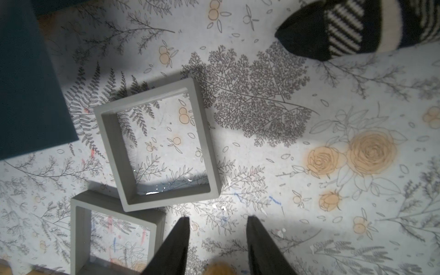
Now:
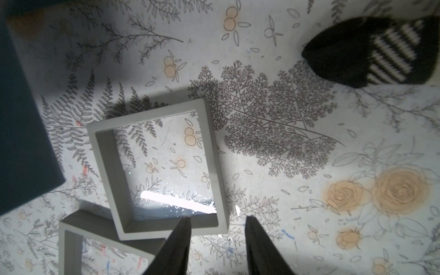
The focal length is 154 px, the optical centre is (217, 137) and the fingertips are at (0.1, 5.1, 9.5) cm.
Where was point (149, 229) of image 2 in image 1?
[150, 199]
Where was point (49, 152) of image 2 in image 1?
[65, 116]
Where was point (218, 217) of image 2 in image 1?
[210, 184]
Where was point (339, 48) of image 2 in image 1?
[301, 24]
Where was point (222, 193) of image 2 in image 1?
[214, 165]
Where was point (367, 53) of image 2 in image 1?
[324, 27]
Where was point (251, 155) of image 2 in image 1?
[237, 129]
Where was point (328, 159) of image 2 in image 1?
[306, 128]
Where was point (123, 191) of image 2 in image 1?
[126, 169]
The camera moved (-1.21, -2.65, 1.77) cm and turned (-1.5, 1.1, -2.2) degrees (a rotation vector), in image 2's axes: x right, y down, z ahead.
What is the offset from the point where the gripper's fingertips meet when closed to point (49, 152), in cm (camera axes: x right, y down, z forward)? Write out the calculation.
Same point in image 1: (65, 116)
Lens distortion: small
With the camera's turn undone = (65, 116) rotated by (1.5, -1.1, 2.2) degrees = (59, 105)
Shift in y = 105 - 152 = -47 px
Pixels from centre = 105 - 137 = -32 px
Depth = (focal length · move down - pixels from centre · move ahead) / shift = (154 · (-2.65) - (-32) · 1.77) / (-47) = (-408.1 - (-56.64)) / (-47) = -351.46 / (-47) = 7.5 cm
Right of the camera = (x - centre x) · depth / focal length = (49 - 217) · 7.5 / 154 = -8.2 cm
Down from the camera = (y - centre y) · depth / focal length = (152 - 137) · 7.5 / 154 = 0.7 cm
Offset = (right, down, depth) - fingertips = (-8.2, 0.7, 7.5) - (0.1, 5.1, 9.5) = (-8.3, -4.4, -2.0) cm
Would closing now pinch that exact spot? no
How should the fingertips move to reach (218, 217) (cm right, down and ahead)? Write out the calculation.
Same point in image 1: (210, 184)
Lens distortion: small
With the camera's turn undone = (210, 184) rotated by (1.5, -1.1, 2.2) degrees = (205, 179)
Shift in y = 179 - 217 = -38 px
Pixels from centre = 179 - 137 = 42 px
Depth = (focal length · move down - pixels from centre · move ahead) / shift = (154 · (-2.65) - 42 · 1.77) / (-38) = (-408.1 - 74.34) / (-38) = -482.44 / (-38) = 12.7 cm
Right of the camera ≈ 0.0 cm
Down from the camera ≈ 6.1 cm
Offset = (right, down, depth) - fingertips = (0.0, 6.1, 12.7) - (0.1, 5.1, 9.5) = (-0.1, 1.0, 3.2) cm
Would closing now pinch that exact spot? no
